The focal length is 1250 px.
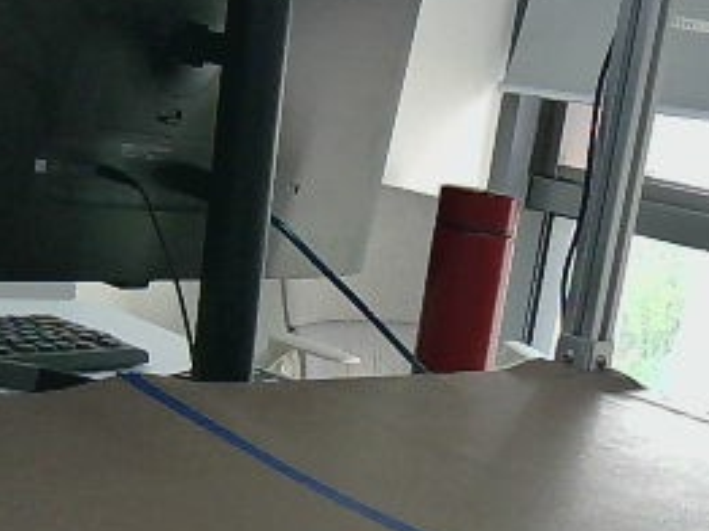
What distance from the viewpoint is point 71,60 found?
782 mm

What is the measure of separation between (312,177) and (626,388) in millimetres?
284

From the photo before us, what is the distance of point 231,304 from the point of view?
810mm

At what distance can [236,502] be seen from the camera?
0.548 meters

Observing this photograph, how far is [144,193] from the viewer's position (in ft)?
2.779

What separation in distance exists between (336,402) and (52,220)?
0.675ft

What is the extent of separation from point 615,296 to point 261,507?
0.467 metres

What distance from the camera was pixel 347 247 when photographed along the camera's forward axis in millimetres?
1035

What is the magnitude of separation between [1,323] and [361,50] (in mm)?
442

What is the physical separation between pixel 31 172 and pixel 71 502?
30.8 cm

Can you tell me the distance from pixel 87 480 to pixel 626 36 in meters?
0.549

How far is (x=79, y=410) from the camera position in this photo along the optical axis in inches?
25.16

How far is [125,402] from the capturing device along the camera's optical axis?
2.181ft

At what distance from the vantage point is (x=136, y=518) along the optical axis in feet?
1.671

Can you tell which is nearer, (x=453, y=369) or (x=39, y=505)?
(x=39, y=505)

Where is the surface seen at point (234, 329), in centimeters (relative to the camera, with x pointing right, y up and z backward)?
(-7.5, -4.1, -81.1)

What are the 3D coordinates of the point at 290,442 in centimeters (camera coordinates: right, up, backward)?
(-3.3, -9.1, -64.9)

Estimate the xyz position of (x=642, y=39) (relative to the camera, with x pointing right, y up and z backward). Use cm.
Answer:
(20.9, 16.5, -91.2)

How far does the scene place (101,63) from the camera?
0.799 metres
